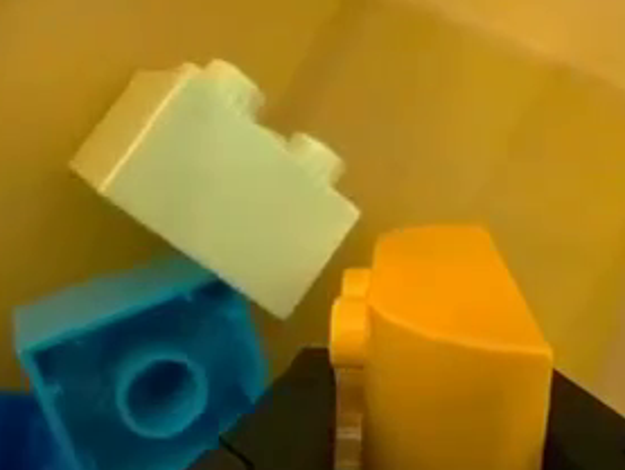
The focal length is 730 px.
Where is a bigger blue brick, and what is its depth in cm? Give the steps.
Pixel: (138, 351)
Opposite edges: (48, 424), (253, 334)
Apparent span = sqrt((253 - 48)^2 + (424 - 334)^2) = 224 px
Real span: about 3.0 cm
Depth = focal length * real span / apparent span = 730 * 3.0 / 224 = 9.8 cm
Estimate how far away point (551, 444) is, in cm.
7.5
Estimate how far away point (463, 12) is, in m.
0.14
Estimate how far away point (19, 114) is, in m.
0.11
